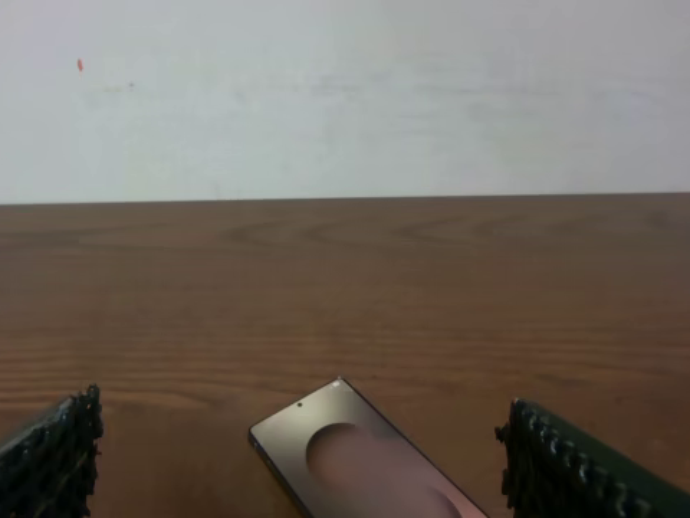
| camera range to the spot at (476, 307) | 17.1 inches |
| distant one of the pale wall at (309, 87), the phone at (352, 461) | The pale wall |
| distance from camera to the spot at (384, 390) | 13.2 inches |
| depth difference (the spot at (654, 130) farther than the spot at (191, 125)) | 4.5 inches |
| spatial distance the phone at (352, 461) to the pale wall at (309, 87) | 17.0 inches |
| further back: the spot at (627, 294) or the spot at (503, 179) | The spot at (503, 179) |
